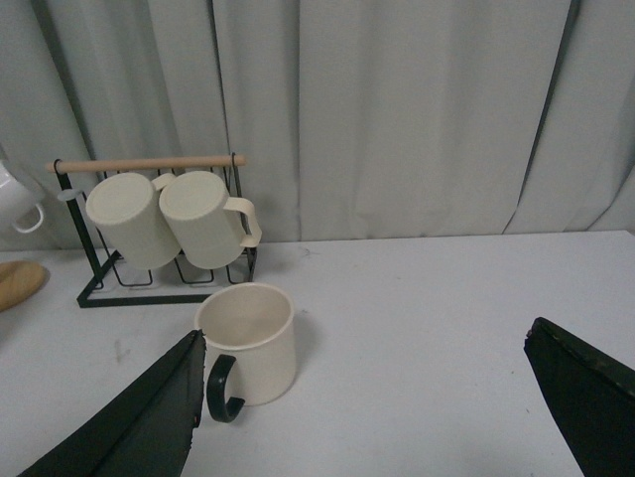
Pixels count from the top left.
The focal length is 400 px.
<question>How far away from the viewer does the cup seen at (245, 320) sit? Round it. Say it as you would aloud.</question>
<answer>forty-three centimetres</answer>
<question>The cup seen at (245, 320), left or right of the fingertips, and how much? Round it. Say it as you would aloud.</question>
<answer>left nine centimetres</answer>
